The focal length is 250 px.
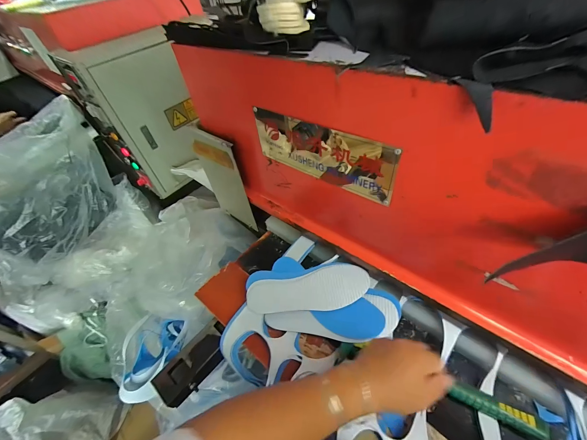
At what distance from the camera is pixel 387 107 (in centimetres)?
30.2

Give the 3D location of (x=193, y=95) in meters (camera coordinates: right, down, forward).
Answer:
(-0.222, -0.277, 0.558)

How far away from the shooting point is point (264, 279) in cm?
53.1

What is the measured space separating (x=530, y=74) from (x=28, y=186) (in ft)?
4.334

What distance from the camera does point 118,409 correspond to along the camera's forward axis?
1.130m

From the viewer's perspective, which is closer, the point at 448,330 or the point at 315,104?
the point at 315,104

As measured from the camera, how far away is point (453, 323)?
437mm

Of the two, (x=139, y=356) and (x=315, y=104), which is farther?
(x=139, y=356)

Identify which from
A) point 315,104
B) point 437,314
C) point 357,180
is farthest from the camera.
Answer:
point 437,314

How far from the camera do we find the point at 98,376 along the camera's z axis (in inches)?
42.53

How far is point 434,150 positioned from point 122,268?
1.131 metres

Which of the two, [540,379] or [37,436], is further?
[37,436]

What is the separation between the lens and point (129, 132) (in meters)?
0.842

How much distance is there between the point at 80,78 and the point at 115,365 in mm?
772

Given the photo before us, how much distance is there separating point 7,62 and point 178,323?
244.0 centimetres

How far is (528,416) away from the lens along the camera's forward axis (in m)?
0.359

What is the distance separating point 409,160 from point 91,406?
1.449 metres

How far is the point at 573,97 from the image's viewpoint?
7.94 inches

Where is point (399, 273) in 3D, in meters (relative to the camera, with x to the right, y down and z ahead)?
(0.199, 0.101, 0.472)

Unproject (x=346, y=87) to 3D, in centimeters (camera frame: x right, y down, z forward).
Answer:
(6.6, -16.5, 31.4)

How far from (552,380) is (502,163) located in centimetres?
36.8

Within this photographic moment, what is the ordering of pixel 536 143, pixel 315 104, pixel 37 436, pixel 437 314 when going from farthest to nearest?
pixel 37 436 > pixel 437 314 > pixel 315 104 > pixel 536 143

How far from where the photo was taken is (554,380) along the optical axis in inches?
14.96
